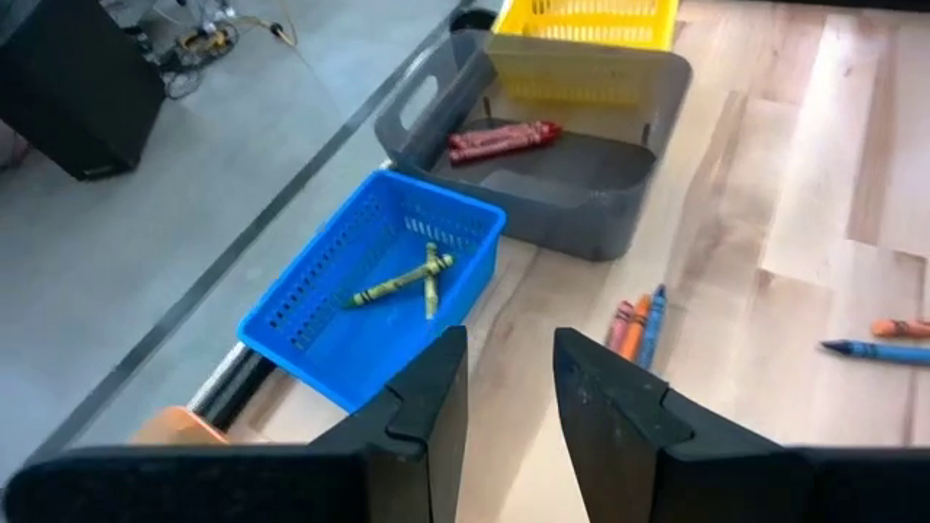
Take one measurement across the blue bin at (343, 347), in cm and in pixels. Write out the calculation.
Real size ≈ 15.1 cm
Edge pixels: (300, 378), (461, 195)
Apparent size = √((461 − 300)² + (378 − 195)²) = 244 px
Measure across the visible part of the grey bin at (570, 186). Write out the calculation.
Real size ≈ 21.1 cm
Edge pixels: (402, 77), (655, 168)
Apparent size = √((655 − 402)² + (168 − 77)²) = 269 px
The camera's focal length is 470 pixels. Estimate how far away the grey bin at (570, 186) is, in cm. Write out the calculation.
Depth = focal length × real size ÷ apparent size = 470 × 21.1 ÷ 269 = 36.9 cm
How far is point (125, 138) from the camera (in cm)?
191.7
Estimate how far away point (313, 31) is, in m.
2.333
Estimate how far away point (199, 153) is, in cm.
192.9
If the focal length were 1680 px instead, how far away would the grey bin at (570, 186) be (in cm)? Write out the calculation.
Depth = focal length × real size ÷ apparent size = 1680 × 21.1 ÷ 269 = 131.8 cm
